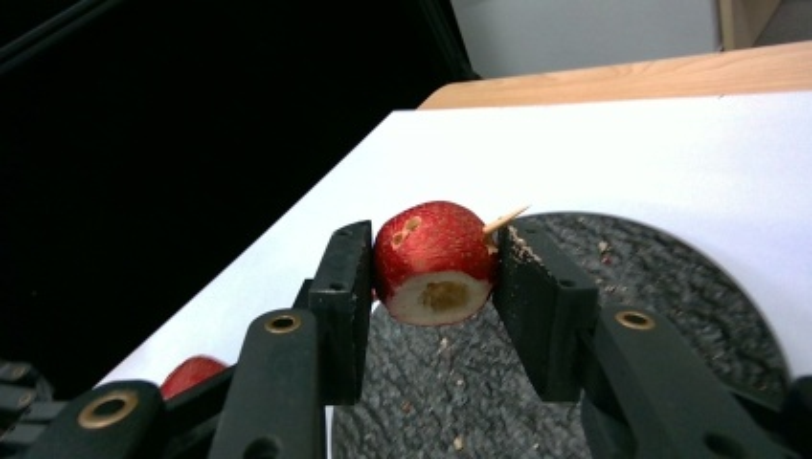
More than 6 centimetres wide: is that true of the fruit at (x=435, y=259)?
No

